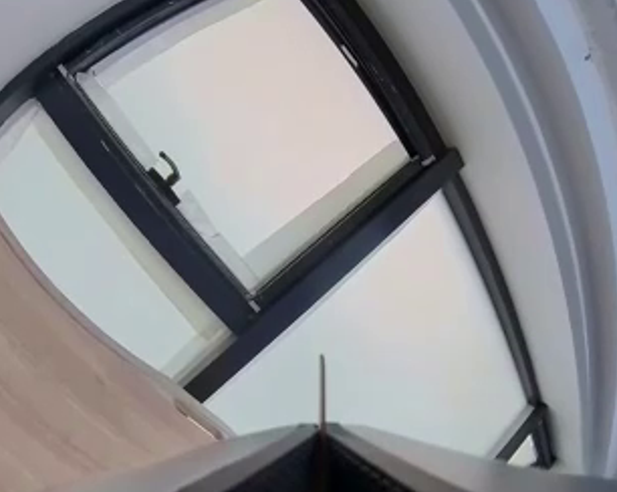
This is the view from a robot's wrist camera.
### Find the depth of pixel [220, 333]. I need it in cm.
78.9 cm.

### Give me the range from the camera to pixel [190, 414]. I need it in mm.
431 mm.

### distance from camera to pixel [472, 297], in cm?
116.0 cm.

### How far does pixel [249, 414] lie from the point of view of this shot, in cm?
86.6 cm.

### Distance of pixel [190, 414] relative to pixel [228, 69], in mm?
828 mm.

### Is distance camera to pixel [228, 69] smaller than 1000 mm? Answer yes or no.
Yes.

